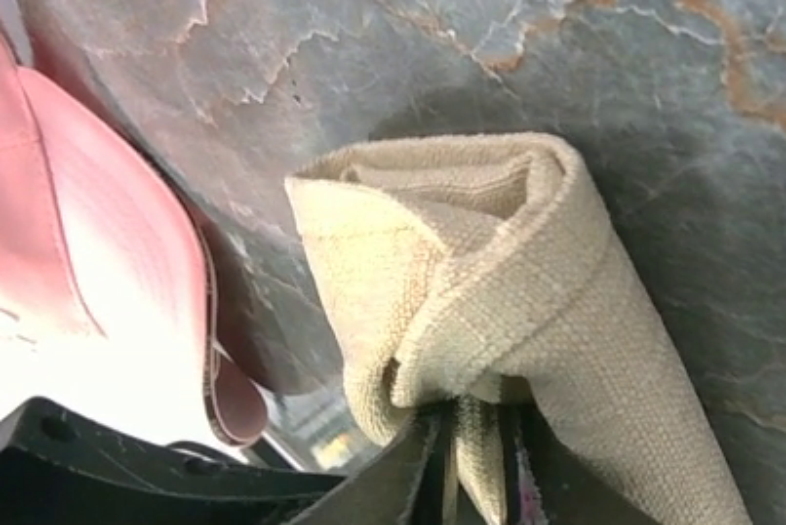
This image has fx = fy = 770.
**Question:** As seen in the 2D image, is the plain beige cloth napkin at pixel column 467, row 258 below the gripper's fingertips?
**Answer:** no

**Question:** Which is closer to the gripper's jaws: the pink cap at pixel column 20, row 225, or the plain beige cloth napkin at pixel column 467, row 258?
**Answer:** plain beige cloth napkin

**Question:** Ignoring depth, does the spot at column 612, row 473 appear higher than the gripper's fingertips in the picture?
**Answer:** no

